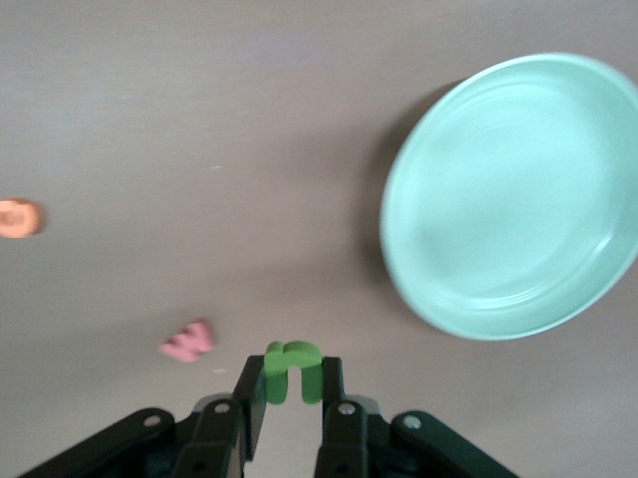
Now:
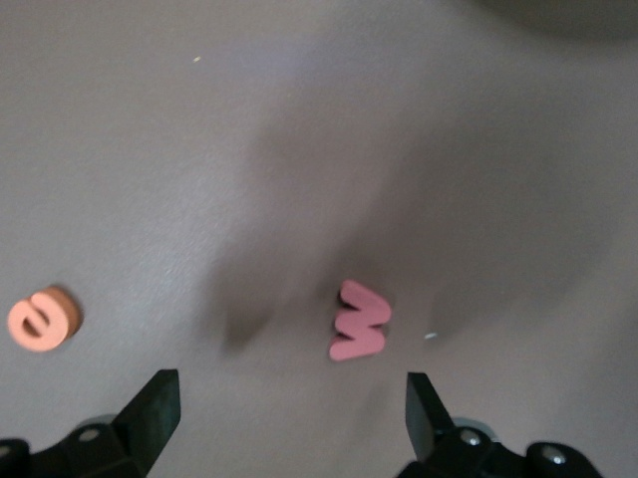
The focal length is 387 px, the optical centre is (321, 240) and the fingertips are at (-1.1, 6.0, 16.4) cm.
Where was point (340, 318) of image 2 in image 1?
[177, 335]
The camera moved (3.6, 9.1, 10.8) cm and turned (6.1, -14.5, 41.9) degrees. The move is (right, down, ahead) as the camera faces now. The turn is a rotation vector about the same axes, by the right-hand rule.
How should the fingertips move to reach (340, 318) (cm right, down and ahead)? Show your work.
In image 1: (177, 335)
Lens distortion: small
Without the rotation = (177, 335) rotated by (-6.1, 14.5, -41.9) degrees = (383, 412)
Shift in y = 412 - 318 = 94 px
Pixels from centre = 412 - 240 = 172 px
Depth = (focal length * move down - pixels from centre * move ahead) / shift = (387 * 9.1 - 172 * 10.8) / 94 = (3521.7 - 1857.6) / 94 = 1664.1 / 94 = 17.7 cm
Right of the camera = (x - centre x) * depth / focal length = (340 - 321) * 17.7 / 387 = 0.9 cm
Down from the camera = (y - centre y) * depth / focal length = (318 - 240) * 17.7 / 387 = 3.6 cm
From the fingertips = (right, down, depth) - fingertips = (0.9, 3.6, 17.7) - (-1.1, 6.0, 16.4) = (2.0, -2.4, 1.3) cm
Between the fingers? no
